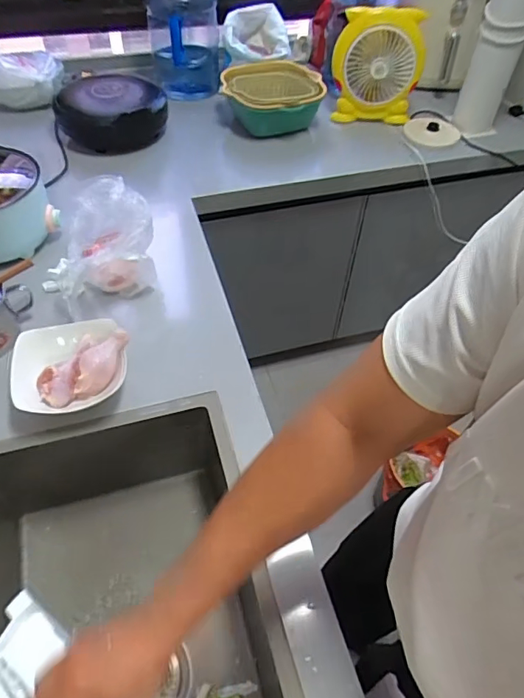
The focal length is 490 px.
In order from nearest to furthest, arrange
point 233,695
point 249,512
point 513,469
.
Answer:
point 513,469, point 249,512, point 233,695

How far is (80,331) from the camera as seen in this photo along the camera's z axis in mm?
817

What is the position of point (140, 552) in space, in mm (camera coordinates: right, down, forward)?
(-209, 350, 850)

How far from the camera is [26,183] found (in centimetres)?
101.5

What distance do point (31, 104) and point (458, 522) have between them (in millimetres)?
1566

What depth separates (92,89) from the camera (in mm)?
1278

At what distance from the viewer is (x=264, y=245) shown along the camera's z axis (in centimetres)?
140.7

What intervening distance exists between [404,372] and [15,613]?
19.12 inches

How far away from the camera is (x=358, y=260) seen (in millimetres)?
1676

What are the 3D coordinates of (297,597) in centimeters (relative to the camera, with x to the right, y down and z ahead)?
(4.7, 32.6, 64.8)

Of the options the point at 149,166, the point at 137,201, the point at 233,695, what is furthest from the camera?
the point at 149,166

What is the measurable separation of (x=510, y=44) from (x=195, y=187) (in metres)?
0.986

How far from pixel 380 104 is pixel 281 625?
4.585 feet

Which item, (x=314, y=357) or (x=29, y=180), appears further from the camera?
(x=314, y=357)

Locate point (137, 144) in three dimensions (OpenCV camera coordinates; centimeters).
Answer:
(-33.6, -55.3, 132.3)

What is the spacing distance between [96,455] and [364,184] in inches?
38.48

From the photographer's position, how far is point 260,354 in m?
1.797

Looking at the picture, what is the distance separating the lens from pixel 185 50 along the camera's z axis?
1500 mm

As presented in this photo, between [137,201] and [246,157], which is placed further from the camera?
[246,157]

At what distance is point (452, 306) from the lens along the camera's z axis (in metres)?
0.336

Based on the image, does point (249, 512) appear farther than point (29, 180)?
No

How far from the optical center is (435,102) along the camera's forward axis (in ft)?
5.760

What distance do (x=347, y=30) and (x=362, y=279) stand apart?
76.5cm
